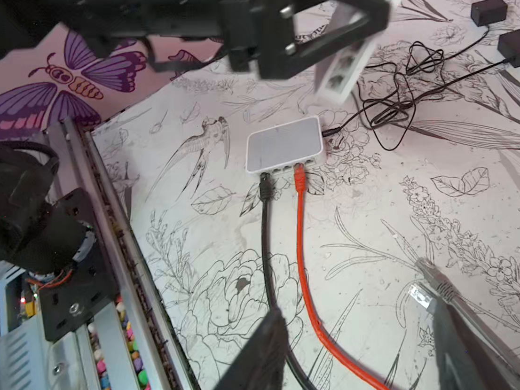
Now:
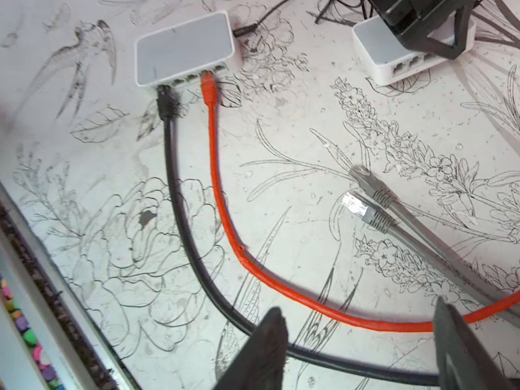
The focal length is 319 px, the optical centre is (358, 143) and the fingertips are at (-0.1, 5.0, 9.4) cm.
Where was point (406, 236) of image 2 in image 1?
[468, 332]
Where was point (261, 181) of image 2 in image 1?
[337, 262]
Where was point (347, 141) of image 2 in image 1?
[413, 234]
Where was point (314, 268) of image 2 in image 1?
[381, 351]
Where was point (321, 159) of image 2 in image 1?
[390, 248]
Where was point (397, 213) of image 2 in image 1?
[459, 308]
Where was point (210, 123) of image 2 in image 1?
[298, 207]
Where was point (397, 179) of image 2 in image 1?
[459, 275]
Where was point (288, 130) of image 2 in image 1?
[362, 219]
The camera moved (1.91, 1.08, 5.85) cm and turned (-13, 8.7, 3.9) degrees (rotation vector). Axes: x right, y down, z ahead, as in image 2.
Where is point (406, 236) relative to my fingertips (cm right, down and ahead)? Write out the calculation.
Match in image 1: (468, 332)
Lens distortion: small
Corrected for the turn = (468, 332) rotated by (13, -8.7, -3.9) degrees = (417, 234)
Shift in x = 417 − 406 = 11 px
Pixels from centre = 417 − 358 = 59 px
Depth = (focal length × move right − pixels from centre × move ahead) ÷ shift = (319 × 1.91 − 59 × 5.85) ÷ 11 = (609.29 − 345.15) ÷ 11 = 264.14 ÷ 11 = 24.0 cm
Right of the camera ≈ 3.7 cm
Down from the camera ≈ 6.6 cm
From the fingertips = (right, down, depth) − fingertips = (3.7, 6.6, 24.0) − (-0.1, 5.0, 9.4) = (3.8, 1.6, 14.6) cm
Would the fingertips close on that exact spot? no
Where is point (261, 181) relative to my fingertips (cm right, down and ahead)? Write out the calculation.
Match in image 1: (337, 262)
Lens distortion: small
Corrected for the turn = (337, 262) rotated by (13, -8.7, -3.9) degrees = (295, 189)
Shift in x = 295 − 261 = 34 px
Pixels from centre = 295 − 358 = -63 px
Depth = (focal length × move right − pixels from centre × move ahead) ÷ shift = (319 × 1.91 − (-63) × 5.85) ÷ 34 = (609.29 − (-368.55)) ÷ 34 = 977.84 ÷ 34 = 28.8 cm
Right of the camera ≈ -8.8 cm
Down from the camera ≈ 3.2 cm
From the fingertips = (right, down, depth) − fingertips = (-8.8, 3.2, 28.8) − (-0.1, 5.0, 9.4) = (-8.7, -1.8, 19.4) cm
Would the fingertips close on that exact spot? no
